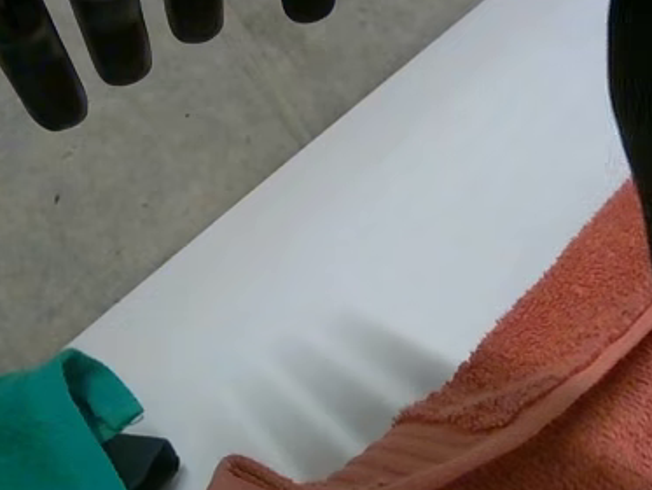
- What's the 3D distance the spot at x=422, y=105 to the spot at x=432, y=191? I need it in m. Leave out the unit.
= 0.157
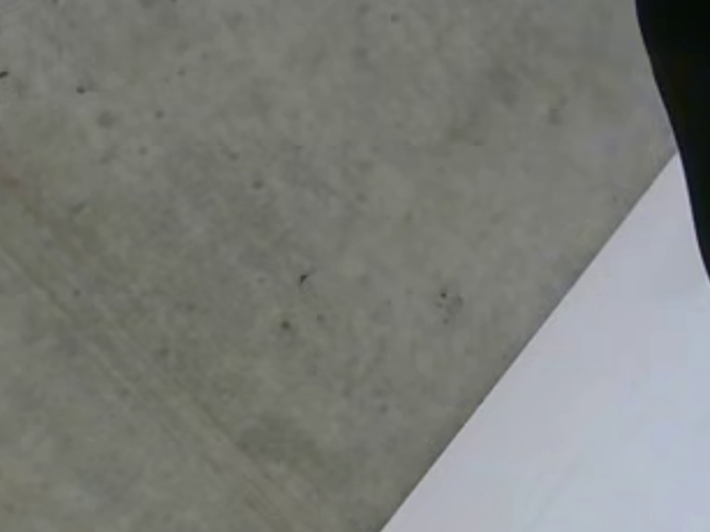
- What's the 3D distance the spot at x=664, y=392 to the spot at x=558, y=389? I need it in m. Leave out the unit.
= 0.116
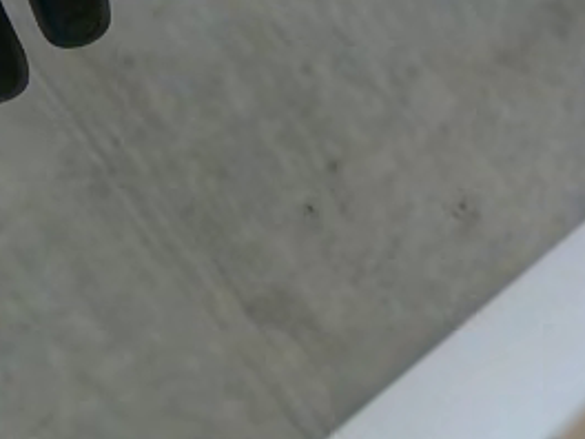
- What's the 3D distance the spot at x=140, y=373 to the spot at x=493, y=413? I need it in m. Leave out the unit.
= 0.264
